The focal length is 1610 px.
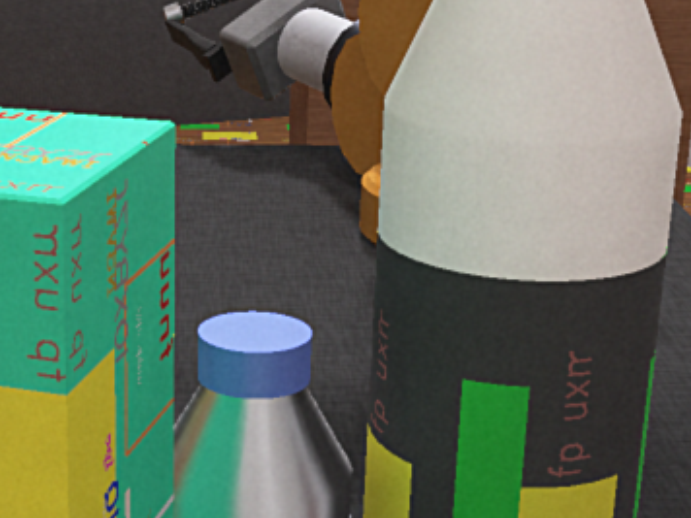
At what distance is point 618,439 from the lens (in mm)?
432

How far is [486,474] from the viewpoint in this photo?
425 mm

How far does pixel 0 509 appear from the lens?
0.971ft

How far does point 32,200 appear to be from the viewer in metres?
0.276

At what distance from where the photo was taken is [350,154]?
1031 millimetres

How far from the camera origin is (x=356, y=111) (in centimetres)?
101.8

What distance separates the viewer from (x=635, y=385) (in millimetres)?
432

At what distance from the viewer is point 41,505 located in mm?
294
